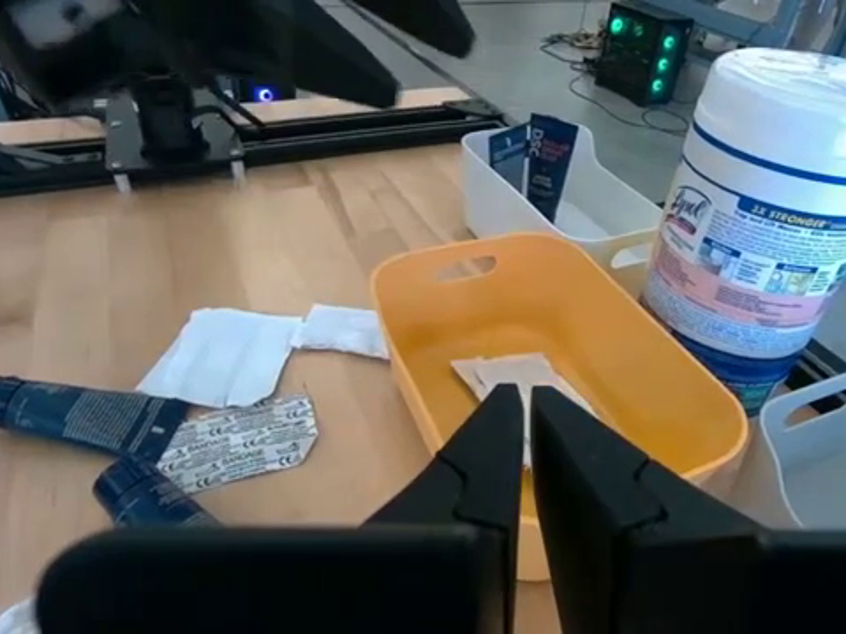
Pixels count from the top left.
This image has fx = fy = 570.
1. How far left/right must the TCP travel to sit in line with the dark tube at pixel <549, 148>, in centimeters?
right: 5.1
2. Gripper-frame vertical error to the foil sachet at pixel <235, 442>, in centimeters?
down: 13.3
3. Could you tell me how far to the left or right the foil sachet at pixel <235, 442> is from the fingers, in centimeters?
left: 15.3
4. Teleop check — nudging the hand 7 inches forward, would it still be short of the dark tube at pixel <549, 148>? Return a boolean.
True
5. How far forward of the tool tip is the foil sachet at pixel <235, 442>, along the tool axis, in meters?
0.190
